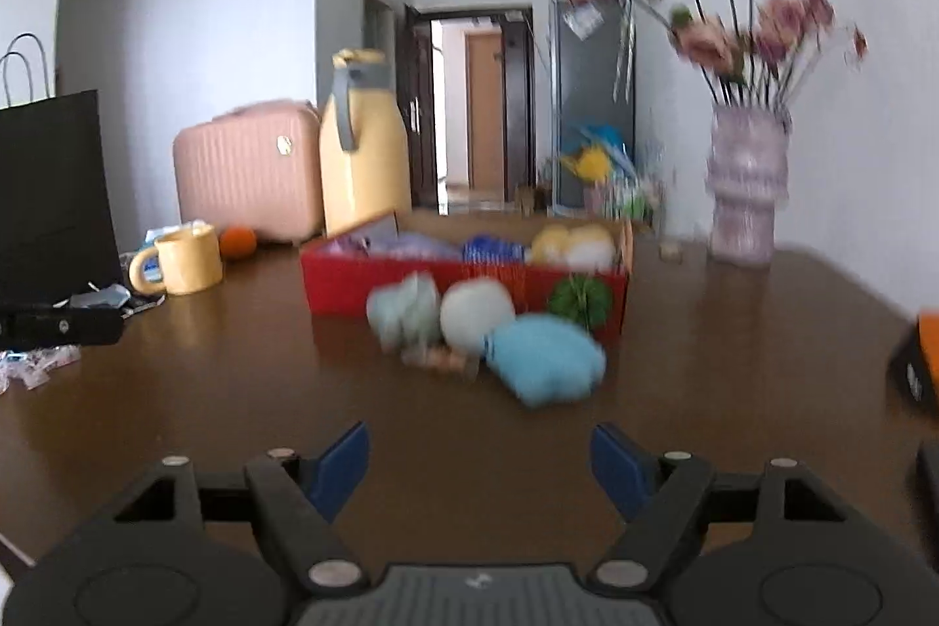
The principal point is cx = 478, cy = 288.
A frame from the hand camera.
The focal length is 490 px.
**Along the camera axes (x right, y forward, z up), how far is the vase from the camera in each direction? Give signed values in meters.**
(0.386, 0.591, 0.249)

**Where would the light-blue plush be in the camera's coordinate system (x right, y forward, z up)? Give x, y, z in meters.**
(0.045, 0.349, -0.031)

